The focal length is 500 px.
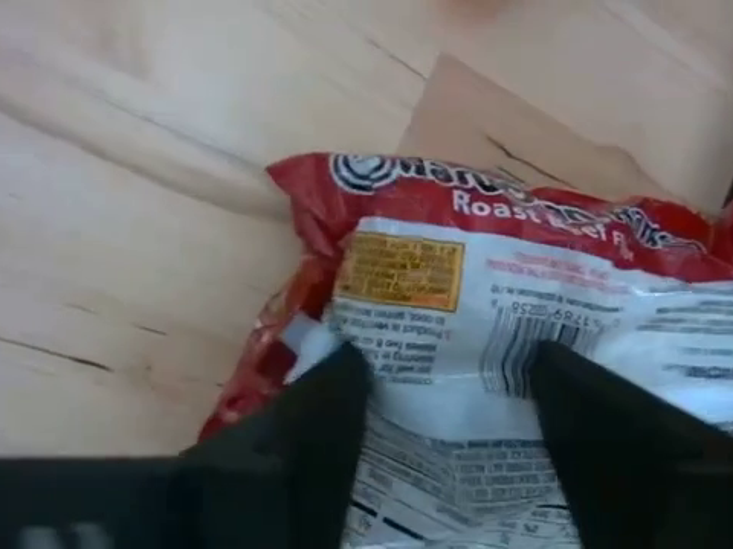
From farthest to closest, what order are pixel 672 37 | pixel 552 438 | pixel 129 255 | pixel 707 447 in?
pixel 672 37 > pixel 129 255 > pixel 552 438 > pixel 707 447

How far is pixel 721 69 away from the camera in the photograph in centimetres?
14.5

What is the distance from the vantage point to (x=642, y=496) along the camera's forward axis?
62 millimetres

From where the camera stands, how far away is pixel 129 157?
113 millimetres

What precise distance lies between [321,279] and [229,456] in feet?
0.159

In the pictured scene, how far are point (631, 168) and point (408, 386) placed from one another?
98 mm

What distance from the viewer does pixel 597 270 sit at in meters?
0.098

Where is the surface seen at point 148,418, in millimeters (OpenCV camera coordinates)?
(-49, 33, 117)

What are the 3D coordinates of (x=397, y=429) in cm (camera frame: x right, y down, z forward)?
(0.7, 3.1, 10.0)

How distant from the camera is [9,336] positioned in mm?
110

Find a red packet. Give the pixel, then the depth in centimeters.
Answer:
[521, 336], 9.6 centimeters

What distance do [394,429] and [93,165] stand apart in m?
0.085

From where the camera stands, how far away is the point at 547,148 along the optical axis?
0.441ft

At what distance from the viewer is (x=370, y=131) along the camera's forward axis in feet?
0.405

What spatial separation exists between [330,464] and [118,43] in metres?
0.098

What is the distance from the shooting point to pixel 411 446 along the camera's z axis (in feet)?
0.325

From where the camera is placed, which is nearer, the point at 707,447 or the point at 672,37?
the point at 707,447

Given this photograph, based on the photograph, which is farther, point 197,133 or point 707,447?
point 197,133
